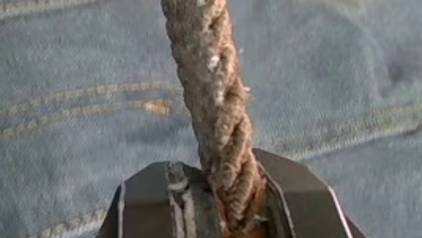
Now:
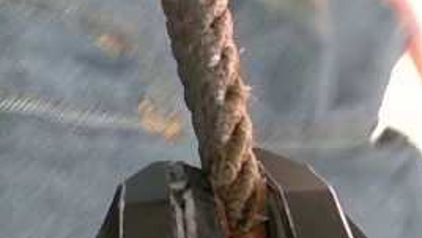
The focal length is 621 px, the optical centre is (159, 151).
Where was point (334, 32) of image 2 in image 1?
[407, 17]
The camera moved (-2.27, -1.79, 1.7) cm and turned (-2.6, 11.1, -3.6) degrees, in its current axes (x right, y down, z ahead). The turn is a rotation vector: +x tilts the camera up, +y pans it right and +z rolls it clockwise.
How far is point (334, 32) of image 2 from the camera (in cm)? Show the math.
Same point in image 1: (407, 17)
Lens distortion: small
Corrected for the turn = (407, 17) rotated by (2.6, -11.1, 3.6) degrees = (286, 7)
Parallax in x = 286 - 334 = -48 px
Pixels from centre = 286 - 159 = 127 px
Depth = (focal length * move right - pixels from centre * move ahead) / parallax = (621 * (-2.27) - 127 * 1.7) / (-48) = (-1409.67 - 215.9) / (-48) = -1625.57 / (-48) = 33.9 cm
